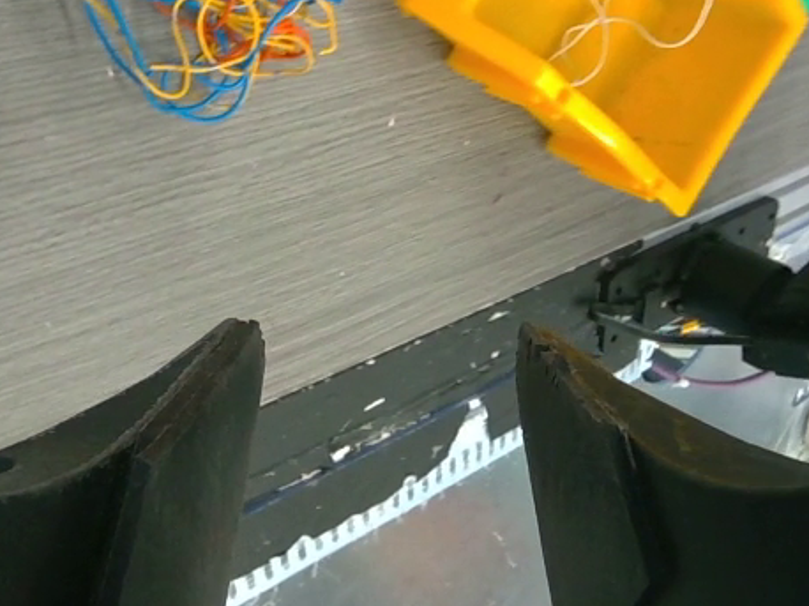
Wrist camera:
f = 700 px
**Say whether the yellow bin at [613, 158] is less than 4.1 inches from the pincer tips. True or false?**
false

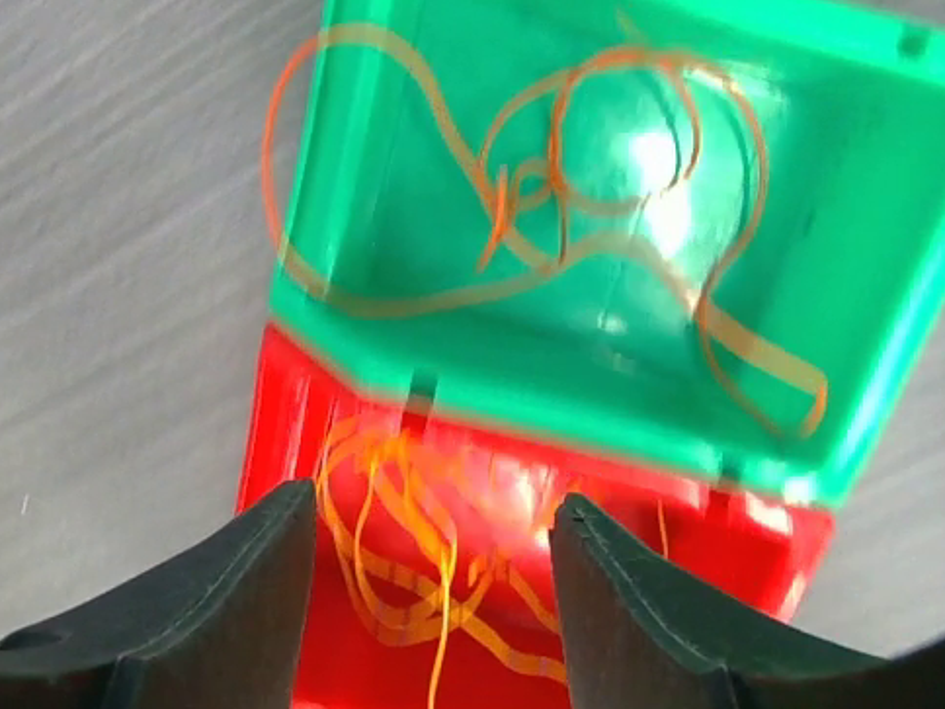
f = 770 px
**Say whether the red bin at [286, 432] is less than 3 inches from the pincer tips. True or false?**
false

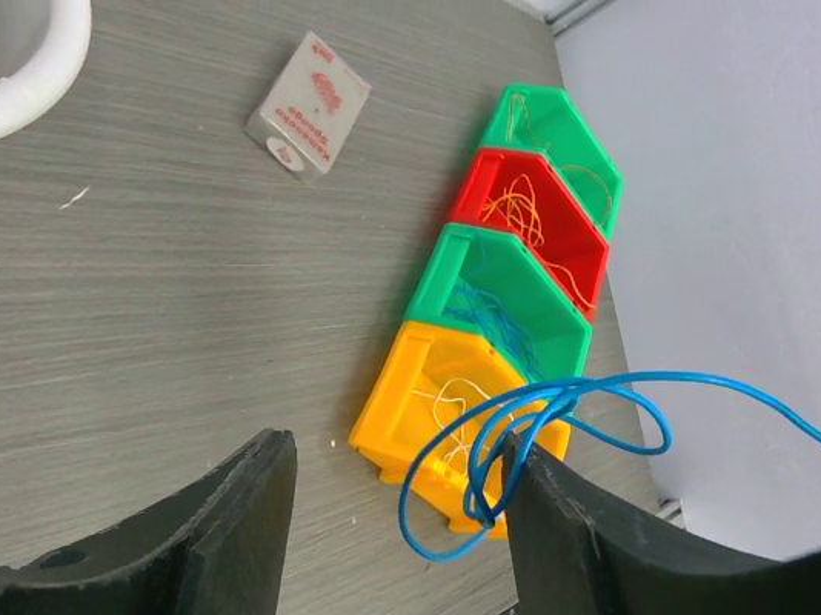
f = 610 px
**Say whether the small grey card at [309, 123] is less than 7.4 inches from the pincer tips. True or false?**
false

